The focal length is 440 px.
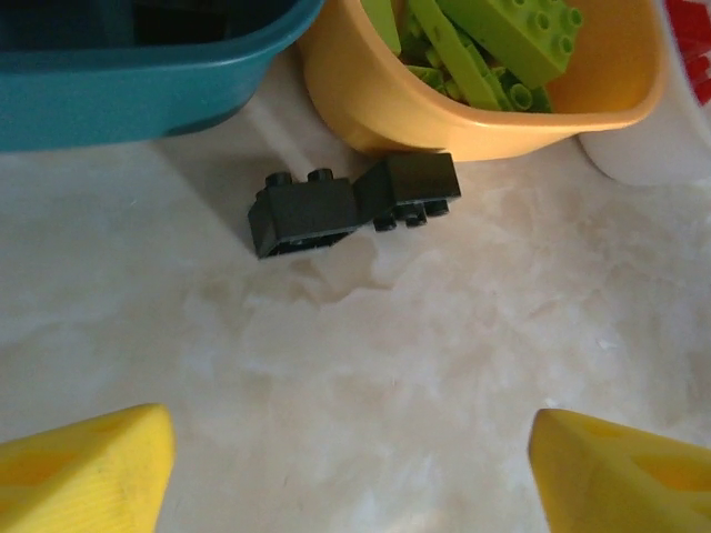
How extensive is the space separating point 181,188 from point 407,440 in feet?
0.44

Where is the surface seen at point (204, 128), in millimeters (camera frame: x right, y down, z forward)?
(-53, -53, 161)

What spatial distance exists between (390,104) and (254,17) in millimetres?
68

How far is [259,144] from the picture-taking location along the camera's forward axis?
180 mm

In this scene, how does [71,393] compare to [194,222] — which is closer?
[71,393]

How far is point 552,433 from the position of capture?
0.09 meters

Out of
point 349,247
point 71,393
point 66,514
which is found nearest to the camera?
point 66,514

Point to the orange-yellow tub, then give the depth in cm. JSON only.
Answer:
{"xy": [479, 124], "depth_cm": 14.1}

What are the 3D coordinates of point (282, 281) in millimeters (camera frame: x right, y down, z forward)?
(-26, 4, 173)

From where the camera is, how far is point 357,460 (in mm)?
172

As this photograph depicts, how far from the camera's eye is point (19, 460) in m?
0.07

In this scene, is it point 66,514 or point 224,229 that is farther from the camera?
point 224,229

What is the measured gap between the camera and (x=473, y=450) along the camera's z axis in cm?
19.4

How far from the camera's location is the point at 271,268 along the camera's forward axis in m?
0.17

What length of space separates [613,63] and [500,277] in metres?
0.12

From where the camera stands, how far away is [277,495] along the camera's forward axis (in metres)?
0.16

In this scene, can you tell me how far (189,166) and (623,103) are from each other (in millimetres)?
188

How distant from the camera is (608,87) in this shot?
0.682 feet

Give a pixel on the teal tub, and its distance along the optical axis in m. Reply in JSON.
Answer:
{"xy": [133, 106], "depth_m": 0.121}
